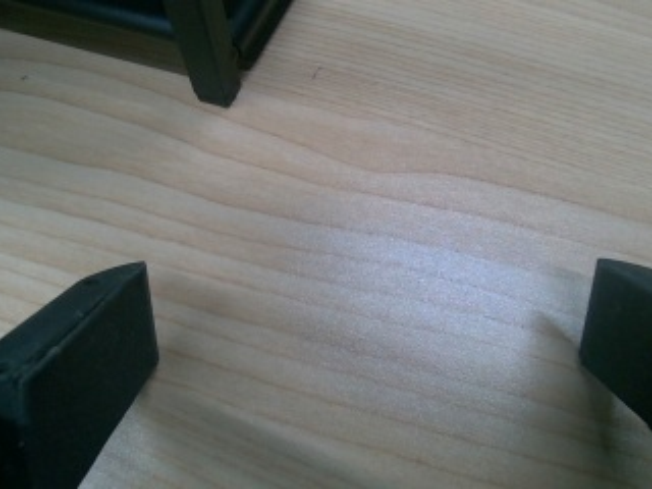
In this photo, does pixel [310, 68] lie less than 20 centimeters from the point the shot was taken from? Yes.
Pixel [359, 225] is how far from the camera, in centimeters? Approximately 11 centimeters.
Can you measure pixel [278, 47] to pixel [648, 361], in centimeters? approx 13 centimeters
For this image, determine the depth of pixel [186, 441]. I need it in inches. 3 inches.
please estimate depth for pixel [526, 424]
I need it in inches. 4 inches or so.
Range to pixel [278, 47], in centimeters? The camera is 14 centimeters from pixel [278, 47].
